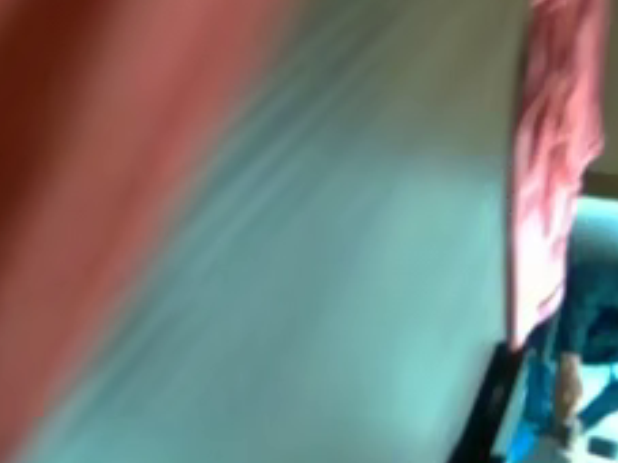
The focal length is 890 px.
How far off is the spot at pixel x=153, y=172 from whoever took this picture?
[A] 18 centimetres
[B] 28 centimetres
A
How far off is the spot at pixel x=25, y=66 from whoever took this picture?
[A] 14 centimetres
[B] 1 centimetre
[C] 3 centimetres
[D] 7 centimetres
A
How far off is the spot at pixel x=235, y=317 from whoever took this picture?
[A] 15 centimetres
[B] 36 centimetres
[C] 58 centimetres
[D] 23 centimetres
D
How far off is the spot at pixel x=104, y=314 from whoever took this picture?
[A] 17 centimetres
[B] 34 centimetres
A
